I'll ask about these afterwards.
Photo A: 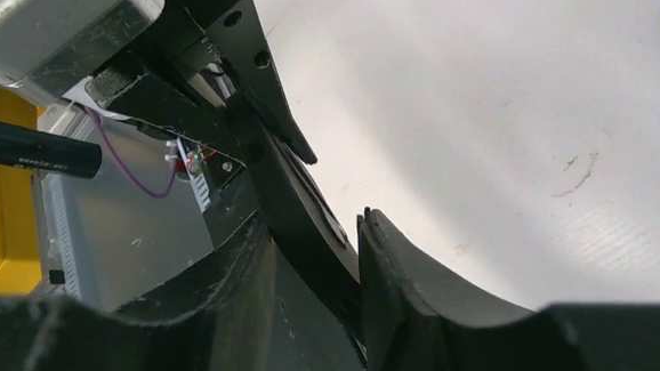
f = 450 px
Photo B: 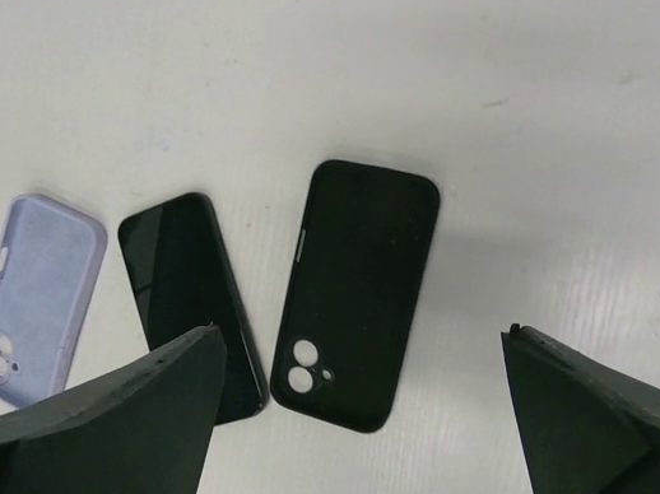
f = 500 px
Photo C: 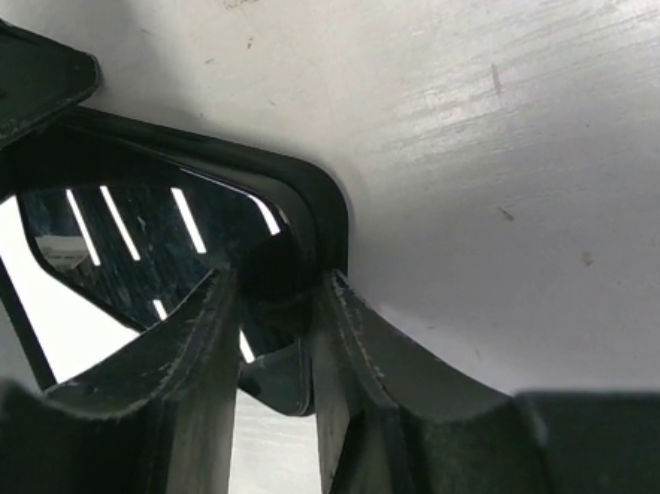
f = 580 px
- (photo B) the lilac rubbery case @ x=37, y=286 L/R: Left
